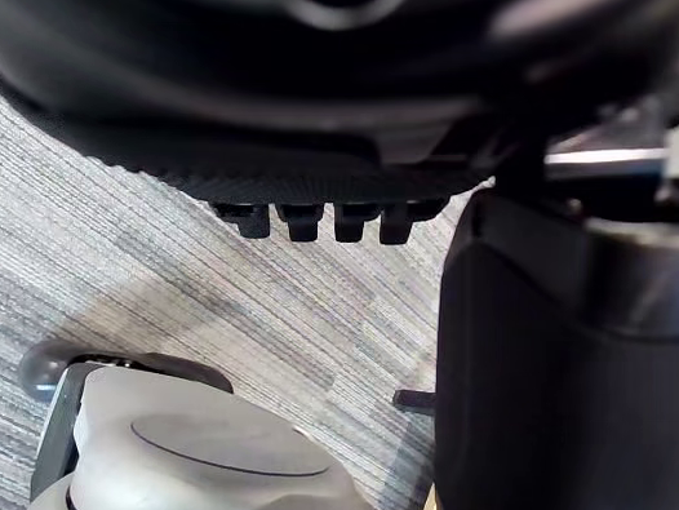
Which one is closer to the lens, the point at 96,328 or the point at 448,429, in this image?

The closer one is the point at 448,429.

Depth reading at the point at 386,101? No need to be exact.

It's roughly 45 mm from the lens.

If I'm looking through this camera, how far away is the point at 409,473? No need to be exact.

Looks like 518 mm.

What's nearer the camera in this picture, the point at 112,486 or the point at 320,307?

The closer one is the point at 112,486.

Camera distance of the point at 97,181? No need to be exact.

About 378 mm.

